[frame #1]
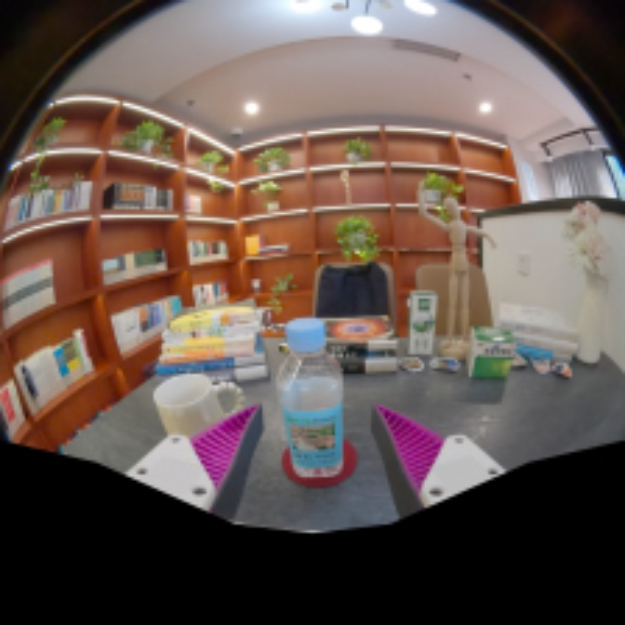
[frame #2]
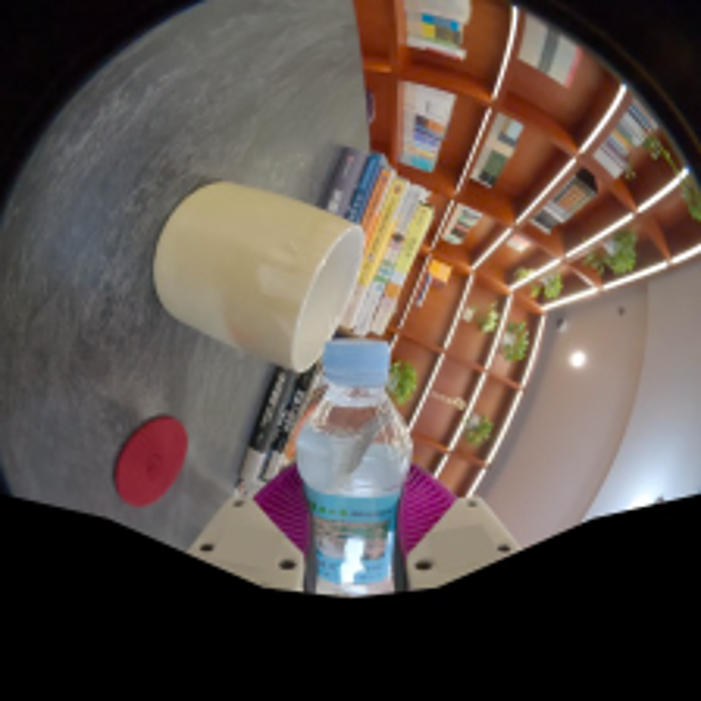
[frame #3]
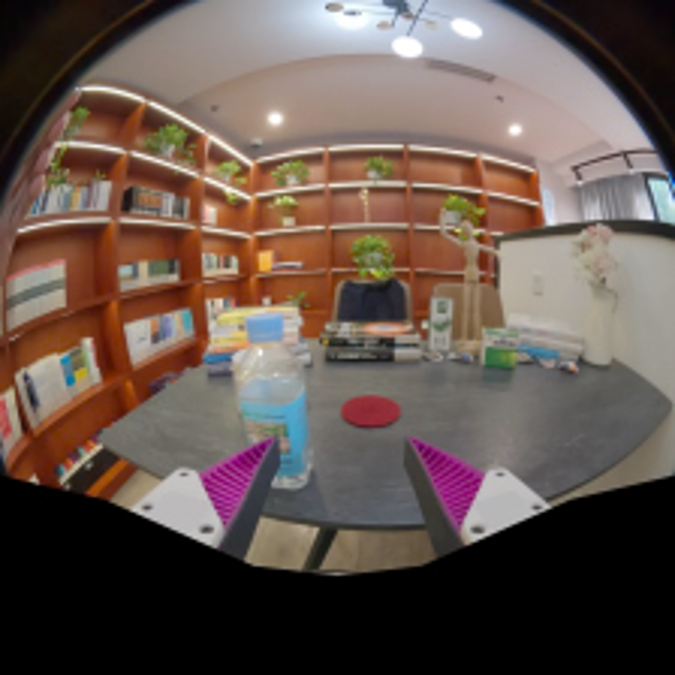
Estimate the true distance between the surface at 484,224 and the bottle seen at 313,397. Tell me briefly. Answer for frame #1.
I get 5 feet.

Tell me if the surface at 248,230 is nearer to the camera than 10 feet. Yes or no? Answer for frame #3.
yes

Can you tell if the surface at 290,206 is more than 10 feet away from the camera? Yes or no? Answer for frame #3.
no

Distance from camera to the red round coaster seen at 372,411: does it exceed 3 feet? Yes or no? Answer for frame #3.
no

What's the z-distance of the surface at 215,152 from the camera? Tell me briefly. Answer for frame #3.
6 feet, roughly.

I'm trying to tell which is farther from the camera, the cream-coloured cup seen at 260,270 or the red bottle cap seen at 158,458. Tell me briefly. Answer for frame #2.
The red bottle cap, by depth.

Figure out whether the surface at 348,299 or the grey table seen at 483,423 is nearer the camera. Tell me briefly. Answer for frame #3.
the grey table seen at 483,423

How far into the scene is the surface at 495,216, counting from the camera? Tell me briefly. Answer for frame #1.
Estimated at 3 feet.

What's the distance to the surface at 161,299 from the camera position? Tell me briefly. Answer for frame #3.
5 feet or so.

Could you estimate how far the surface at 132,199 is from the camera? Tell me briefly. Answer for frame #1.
Roughly 4 feet.

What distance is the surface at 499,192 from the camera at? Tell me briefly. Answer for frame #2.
About 4 feet from the camera.

